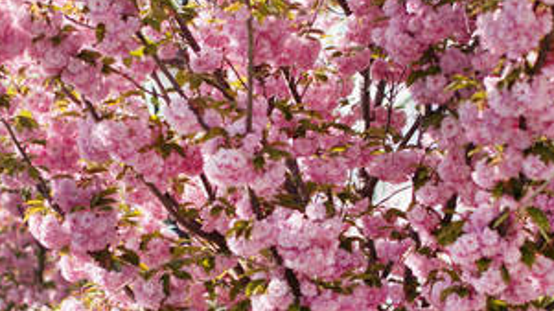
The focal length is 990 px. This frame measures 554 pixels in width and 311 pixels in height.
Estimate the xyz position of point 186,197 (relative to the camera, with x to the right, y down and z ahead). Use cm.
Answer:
(-41, 19, 450)

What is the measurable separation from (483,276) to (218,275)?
116cm

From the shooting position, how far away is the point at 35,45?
4015 millimetres

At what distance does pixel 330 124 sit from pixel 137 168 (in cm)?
80

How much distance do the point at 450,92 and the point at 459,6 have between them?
14.4 inches

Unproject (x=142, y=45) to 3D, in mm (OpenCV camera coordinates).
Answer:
(-525, -429, 3891)

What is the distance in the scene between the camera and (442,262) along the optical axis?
12.5ft

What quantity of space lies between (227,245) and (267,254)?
0.46m

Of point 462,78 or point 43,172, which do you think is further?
point 43,172

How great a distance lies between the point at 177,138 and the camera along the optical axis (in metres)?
4.12

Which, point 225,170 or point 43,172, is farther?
point 43,172

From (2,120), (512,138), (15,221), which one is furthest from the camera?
(15,221)

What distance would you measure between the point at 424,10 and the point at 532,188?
2.80 feet

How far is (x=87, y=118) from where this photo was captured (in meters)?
4.04

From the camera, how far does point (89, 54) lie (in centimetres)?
396

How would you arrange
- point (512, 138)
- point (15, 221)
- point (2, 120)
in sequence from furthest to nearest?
1. point (15, 221)
2. point (2, 120)
3. point (512, 138)

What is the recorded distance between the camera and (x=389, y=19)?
4187 mm

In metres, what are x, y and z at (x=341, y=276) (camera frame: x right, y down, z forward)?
(0.24, 0.46, 3.72)

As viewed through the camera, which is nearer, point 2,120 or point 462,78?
point 462,78

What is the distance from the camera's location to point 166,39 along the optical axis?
404 centimetres

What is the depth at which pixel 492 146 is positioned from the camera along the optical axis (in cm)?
352

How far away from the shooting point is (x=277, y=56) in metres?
4.15

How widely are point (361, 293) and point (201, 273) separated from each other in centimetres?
78
